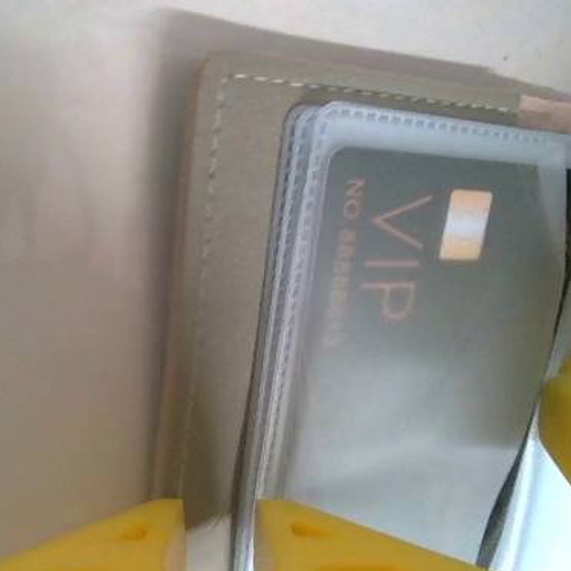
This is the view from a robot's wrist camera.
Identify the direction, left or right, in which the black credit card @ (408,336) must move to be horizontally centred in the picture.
left
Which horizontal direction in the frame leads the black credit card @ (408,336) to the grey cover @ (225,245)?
left
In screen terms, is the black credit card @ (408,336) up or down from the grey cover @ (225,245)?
down
